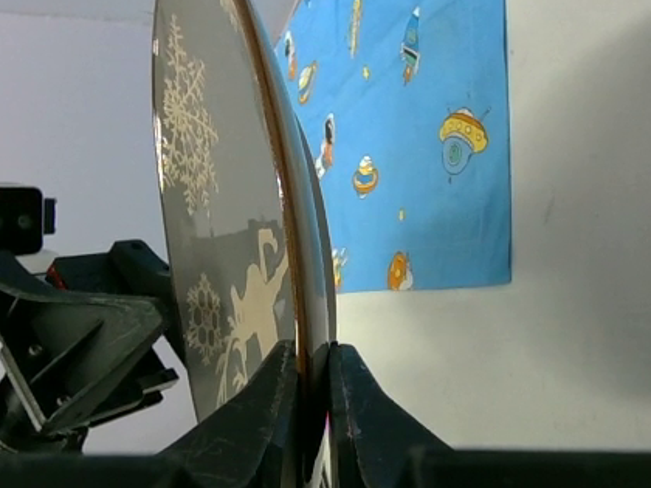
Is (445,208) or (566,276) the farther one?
(445,208)

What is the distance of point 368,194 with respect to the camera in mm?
531

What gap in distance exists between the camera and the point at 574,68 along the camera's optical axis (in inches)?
11.21

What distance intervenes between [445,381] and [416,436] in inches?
12.51

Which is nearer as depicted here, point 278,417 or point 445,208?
point 278,417

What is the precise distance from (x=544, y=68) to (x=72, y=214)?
0.704 metres

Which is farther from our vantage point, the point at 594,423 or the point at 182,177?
the point at 594,423

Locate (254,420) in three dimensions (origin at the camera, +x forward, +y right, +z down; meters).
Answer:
(0.091, -0.011, 0.027)

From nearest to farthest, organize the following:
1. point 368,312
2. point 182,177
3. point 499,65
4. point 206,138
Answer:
point 206,138, point 182,177, point 499,65, point 368,312

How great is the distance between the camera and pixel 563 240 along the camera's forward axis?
0.940ft

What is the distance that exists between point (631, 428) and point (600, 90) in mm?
143

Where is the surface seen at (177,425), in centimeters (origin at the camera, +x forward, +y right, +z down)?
(85.1, -21.0, 25.7)

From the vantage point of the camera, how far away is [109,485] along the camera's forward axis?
0.113ft

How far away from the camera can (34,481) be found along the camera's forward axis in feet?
0.106

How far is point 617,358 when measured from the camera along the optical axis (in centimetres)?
25.1

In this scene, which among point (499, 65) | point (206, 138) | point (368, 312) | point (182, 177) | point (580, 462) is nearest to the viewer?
point (580, 462)

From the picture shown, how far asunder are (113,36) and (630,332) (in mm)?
829

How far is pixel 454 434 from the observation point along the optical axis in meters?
0.374

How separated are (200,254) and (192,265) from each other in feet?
0.035

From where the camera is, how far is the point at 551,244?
0.968 feet

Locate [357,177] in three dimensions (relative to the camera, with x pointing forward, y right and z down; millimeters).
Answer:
(558, 28, -60)

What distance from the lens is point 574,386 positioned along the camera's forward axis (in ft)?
0.902

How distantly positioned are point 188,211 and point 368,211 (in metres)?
0.314
